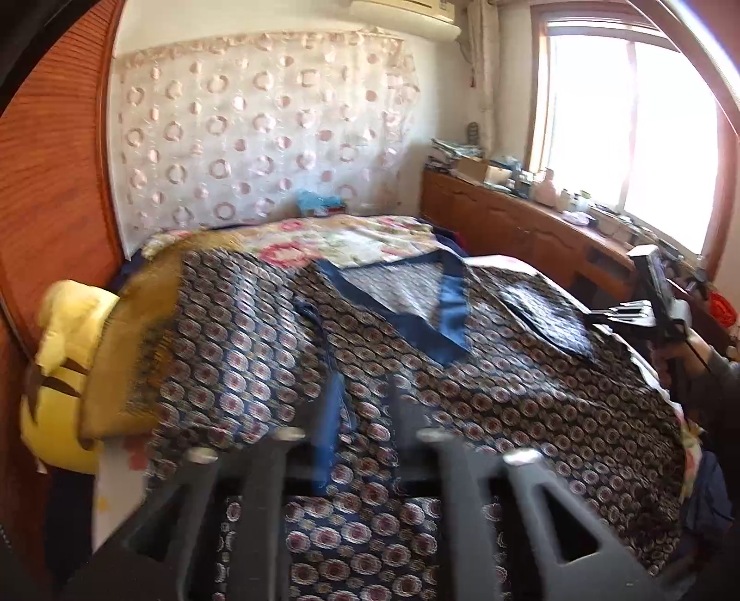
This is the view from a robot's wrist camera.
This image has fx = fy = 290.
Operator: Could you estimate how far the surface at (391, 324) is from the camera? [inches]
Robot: approx. 12.1 inches
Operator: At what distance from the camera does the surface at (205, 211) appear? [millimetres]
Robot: approx. 1666 millimetres
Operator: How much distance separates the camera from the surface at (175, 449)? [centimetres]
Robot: approx. 13.7 centimetres
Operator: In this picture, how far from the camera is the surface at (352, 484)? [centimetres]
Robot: approx. 16.7 centimetres
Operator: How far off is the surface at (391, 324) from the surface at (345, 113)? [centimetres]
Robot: approx. 191.5 centimetres
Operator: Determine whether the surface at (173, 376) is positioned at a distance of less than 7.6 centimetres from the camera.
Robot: no
